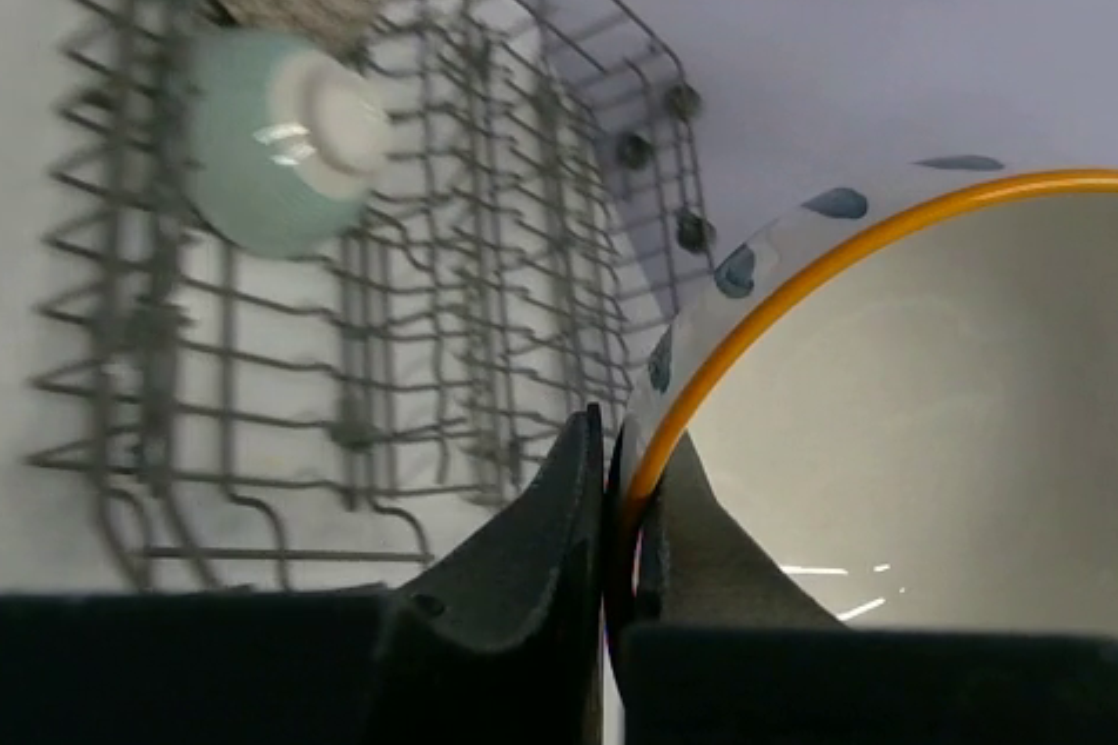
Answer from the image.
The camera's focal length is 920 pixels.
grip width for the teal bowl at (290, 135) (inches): 3.4
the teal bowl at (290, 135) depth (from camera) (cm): 41.1
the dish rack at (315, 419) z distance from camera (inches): 17.8
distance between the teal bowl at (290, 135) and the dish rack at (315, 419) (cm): 13.8
